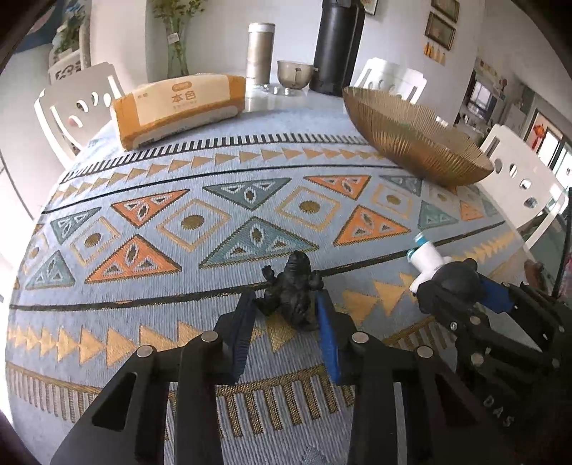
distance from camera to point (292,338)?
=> Maybe 4.5 inches.
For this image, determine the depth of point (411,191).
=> Estimated at 9.0 inches.
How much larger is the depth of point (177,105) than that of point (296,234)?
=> It's 2.4 inches farther away.
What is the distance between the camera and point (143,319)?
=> 4.3 inches.
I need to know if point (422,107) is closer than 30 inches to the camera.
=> Yes
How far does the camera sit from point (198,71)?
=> Around 25.7 inches.
